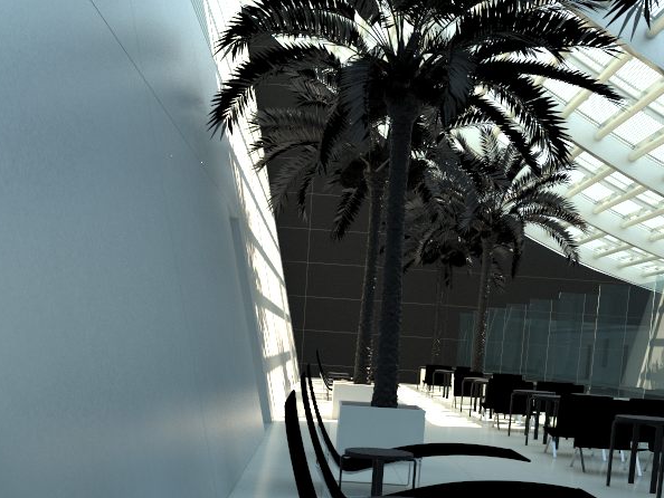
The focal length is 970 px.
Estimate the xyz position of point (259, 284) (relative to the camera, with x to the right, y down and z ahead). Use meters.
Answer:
(-1.38, 0.67, 18.91)

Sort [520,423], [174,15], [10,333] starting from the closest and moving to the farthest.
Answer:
[10,333] < [174,15] < [520,423]

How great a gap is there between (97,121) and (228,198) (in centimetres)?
894

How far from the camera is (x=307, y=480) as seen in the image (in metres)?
3.95

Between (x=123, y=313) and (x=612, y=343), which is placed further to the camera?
(x=612, y=343)

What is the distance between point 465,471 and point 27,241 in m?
8.09

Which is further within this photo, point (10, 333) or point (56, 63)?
point (56, 63)

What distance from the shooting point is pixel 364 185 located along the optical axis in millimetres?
18410

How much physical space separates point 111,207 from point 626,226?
26316mm

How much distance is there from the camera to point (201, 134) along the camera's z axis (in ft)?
38.7

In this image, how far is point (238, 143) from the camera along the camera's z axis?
64.9 ft

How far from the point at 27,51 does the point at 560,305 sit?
16798 millimetres

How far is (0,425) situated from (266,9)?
843 centimetres

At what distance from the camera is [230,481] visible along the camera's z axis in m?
8.47

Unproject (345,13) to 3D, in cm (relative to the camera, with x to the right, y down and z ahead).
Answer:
(16, -260, 1192)

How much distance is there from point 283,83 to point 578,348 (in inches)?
798

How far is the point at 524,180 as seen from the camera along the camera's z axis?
25.1 meters

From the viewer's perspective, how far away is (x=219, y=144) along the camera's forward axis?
1445 centimetres

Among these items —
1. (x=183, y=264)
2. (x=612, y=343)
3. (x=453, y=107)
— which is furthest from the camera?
(x=612, y=343)

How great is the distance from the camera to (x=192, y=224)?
9.14 metres

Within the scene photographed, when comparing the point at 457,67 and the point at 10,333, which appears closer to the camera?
the point at 10,333

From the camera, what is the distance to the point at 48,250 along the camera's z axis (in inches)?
153

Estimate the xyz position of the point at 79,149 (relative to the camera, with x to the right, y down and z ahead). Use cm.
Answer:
(-120, -46, 485)
